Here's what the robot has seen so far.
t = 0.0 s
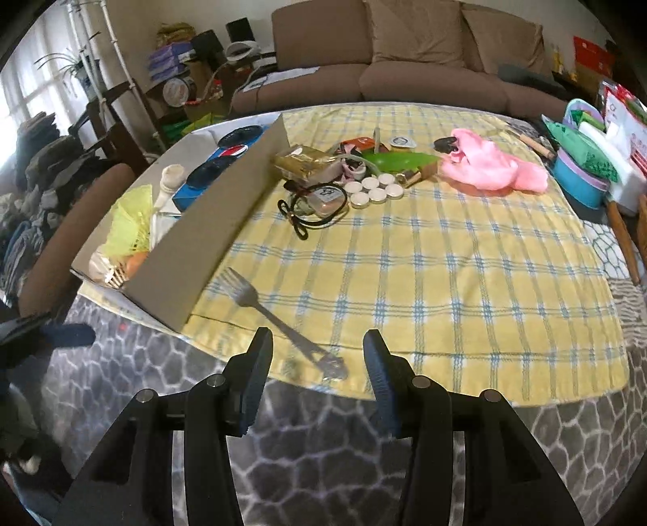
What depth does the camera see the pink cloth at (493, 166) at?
Around 21.5 centimeters

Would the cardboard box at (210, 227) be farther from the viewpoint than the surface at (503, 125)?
Nope

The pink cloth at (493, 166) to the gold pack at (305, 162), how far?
Around 22.2 centimeters

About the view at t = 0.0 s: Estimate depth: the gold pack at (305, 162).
Around 26.9 centimeters

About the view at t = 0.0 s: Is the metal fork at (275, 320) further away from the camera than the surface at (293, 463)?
Yep

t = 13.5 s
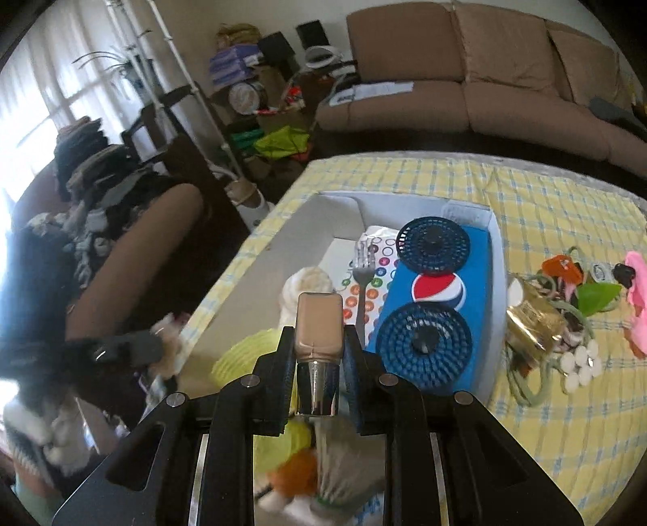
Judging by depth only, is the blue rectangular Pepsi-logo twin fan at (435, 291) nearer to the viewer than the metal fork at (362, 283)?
Yep

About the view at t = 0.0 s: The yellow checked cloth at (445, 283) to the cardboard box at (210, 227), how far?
Around 20.7 centimeters

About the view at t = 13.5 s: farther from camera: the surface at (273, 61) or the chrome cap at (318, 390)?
The surface at (273, 61)

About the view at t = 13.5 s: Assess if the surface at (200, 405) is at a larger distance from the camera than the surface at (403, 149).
Nope

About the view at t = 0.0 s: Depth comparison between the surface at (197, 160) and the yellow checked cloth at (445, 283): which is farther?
The surface at (197, 160)

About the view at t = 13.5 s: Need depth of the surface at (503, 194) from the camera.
Around 27.7 centimeters

